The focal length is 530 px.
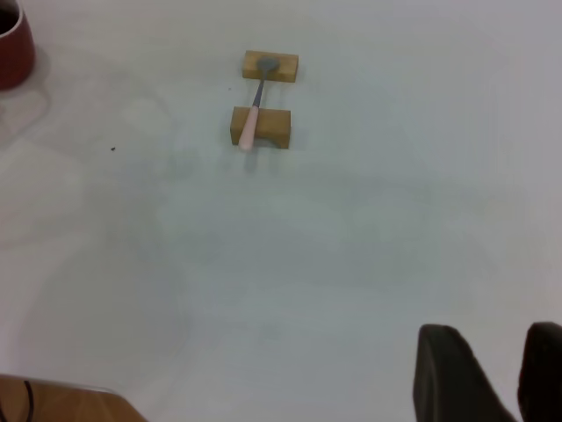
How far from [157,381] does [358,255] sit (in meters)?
0.192

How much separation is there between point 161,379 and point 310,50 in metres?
0.359

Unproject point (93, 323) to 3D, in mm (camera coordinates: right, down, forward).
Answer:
(-146, 86, 429)

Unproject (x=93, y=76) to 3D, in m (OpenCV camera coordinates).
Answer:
(-0.185, -0.141, 0.545)

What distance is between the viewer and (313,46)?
1.864 ft

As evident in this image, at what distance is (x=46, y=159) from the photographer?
0.500 metres

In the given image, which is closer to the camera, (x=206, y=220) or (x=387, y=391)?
(x=387, y=391)

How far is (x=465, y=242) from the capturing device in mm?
464

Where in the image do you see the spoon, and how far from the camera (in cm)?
[253,115], 48.8 cm

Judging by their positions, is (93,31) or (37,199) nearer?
(37,199)

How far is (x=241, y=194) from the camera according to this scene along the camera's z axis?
19.05 inches

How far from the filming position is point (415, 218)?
0.475 metres

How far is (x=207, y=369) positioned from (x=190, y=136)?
0.221 meters

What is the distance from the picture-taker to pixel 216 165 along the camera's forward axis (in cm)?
49.8

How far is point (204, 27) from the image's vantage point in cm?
57.9

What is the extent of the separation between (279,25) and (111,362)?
0.384 metres

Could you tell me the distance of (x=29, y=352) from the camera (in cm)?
41.9
